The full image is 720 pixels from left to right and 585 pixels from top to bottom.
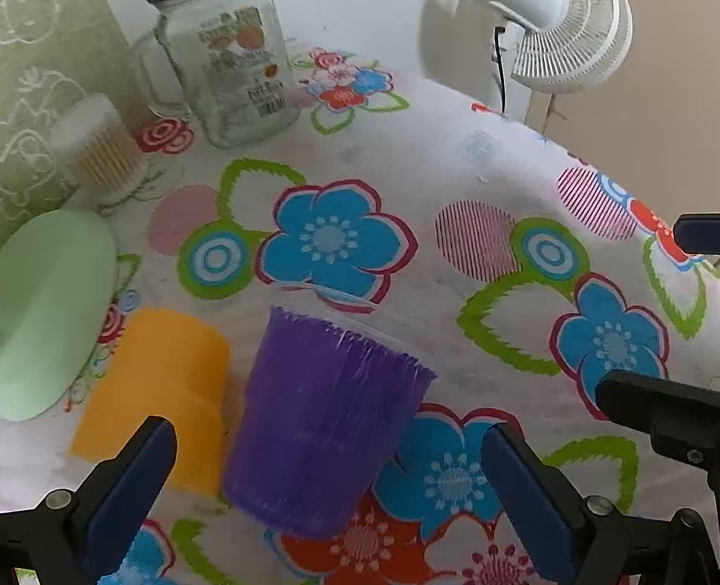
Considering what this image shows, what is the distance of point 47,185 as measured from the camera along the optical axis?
0.801 ft

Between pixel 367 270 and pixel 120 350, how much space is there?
0.13 m

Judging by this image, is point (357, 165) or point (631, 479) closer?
point (631, 479)

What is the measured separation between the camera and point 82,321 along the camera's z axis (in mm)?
193

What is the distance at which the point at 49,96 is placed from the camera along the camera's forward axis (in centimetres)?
20.1

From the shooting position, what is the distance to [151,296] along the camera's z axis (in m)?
0.21

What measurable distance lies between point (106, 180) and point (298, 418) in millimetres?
241

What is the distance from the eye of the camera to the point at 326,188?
23.4cm

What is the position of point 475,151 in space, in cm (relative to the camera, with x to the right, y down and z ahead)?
(8.1, -9.8, 24.3)

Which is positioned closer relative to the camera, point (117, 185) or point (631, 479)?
point (631, 479)

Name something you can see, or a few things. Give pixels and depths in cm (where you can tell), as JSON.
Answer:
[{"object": "flowered tablecloth", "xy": [508, 178], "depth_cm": 23.0}, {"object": "purple ribbed plastic cup", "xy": [323, 425], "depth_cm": 11.3}, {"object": "orange cup", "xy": [162, 388], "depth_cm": 12.5}, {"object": "glass jar", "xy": [230, 55]}, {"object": "cotton-swab tub", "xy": [100, 147], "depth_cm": 20.8}]

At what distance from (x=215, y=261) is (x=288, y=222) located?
0.163ft

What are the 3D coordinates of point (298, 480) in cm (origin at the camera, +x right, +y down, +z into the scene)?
(-1.9, 6.1, 11.1)

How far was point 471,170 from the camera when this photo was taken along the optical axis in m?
0.23

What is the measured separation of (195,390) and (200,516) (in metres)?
0.07

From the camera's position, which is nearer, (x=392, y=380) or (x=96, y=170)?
(x=392, y=380)

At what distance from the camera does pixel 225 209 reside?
232 mm

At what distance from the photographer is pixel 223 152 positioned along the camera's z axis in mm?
261
